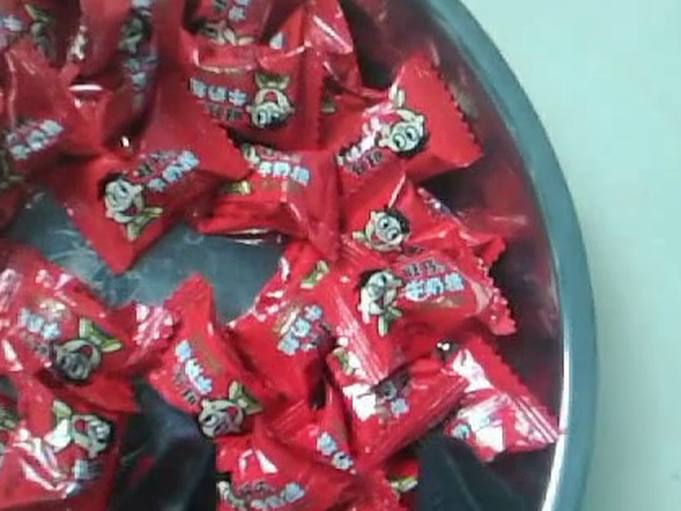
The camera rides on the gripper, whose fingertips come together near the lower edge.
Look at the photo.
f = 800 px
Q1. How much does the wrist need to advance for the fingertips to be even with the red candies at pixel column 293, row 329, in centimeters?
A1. 7.4 cm.

